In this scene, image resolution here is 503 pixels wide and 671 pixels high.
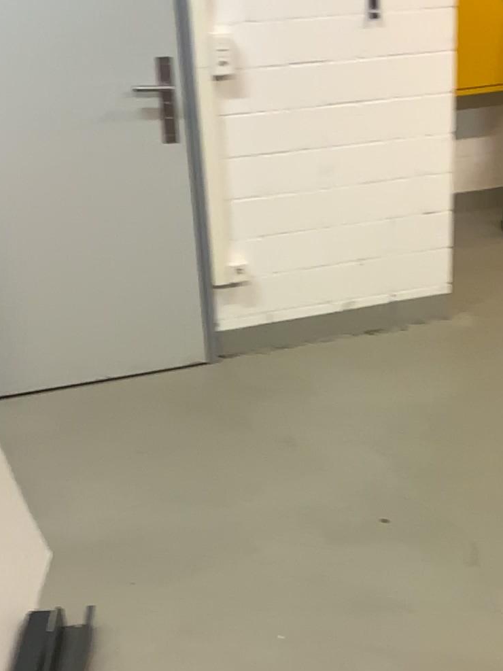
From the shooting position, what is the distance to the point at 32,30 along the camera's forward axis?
355cm

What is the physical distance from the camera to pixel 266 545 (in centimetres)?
286

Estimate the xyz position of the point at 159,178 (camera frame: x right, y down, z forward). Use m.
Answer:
(-0.32, -0.54, 3.82)

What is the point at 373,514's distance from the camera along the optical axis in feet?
9.70

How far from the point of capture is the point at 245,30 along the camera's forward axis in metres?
3.76

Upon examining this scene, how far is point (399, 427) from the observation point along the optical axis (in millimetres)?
3447

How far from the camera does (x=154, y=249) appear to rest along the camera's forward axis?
3.90 metres

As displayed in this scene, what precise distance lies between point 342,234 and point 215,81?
0.76m

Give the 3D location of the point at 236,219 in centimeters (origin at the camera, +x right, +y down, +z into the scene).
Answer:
(-5, -42, 397)

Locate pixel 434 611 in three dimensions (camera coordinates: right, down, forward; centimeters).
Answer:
(44, 66, 252)

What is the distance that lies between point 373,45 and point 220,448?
158 cm

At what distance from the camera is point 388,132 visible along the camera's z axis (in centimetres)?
404

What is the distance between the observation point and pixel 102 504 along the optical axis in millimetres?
3102

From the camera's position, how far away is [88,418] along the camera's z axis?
12.1 feet
